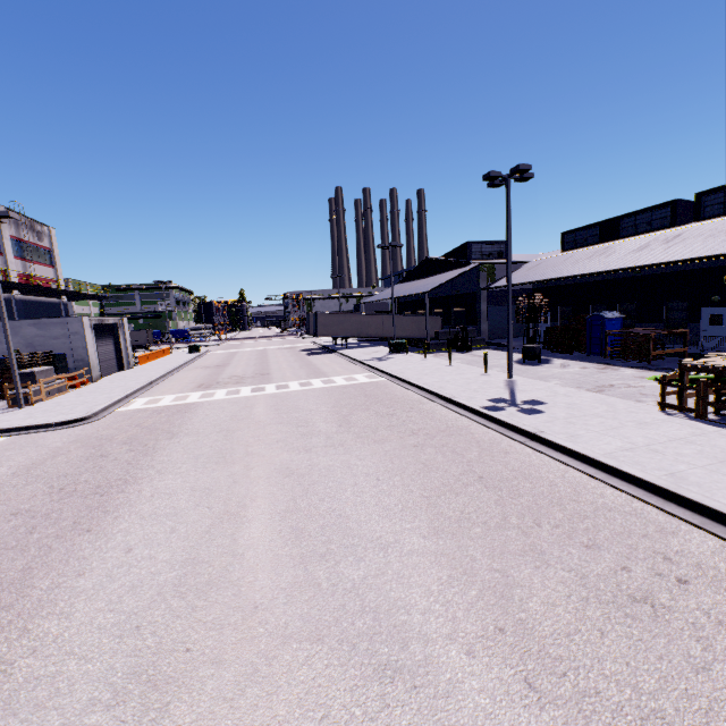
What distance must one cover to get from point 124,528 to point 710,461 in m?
12.8

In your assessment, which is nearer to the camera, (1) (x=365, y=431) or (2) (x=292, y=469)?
(2) (x=292, y=469)

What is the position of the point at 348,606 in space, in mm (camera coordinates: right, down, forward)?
(-200, 3425, 5109)

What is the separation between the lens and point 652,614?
4.66 meters

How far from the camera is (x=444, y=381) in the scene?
62.0 feet

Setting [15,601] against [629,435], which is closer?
[15,601]

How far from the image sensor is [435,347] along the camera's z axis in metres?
34.3

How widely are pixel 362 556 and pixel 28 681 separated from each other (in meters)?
4.39

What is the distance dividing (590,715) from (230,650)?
13.2ft

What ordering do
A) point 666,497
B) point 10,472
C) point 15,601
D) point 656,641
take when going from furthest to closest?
point 10,472, point 666,497, point 15,601, point 656,641

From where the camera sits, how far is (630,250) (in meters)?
24.6

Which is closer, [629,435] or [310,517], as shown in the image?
[310,517]

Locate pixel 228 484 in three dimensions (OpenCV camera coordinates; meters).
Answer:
(-3.40, 3.08, 9.17)

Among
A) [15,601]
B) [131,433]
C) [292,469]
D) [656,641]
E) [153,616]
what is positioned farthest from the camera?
[131,433]

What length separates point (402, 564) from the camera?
232 inches

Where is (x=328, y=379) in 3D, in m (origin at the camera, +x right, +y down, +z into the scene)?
(-2.23, 1.06, 23.39)

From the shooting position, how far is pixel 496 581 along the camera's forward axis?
5391mm

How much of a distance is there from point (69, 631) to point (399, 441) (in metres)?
8.33

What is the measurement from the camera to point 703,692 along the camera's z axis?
3.71 metres

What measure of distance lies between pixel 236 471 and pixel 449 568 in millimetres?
6451

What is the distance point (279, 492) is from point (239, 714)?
4856 mm

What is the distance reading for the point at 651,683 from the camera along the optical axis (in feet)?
12.6

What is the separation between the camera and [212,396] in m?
20.4
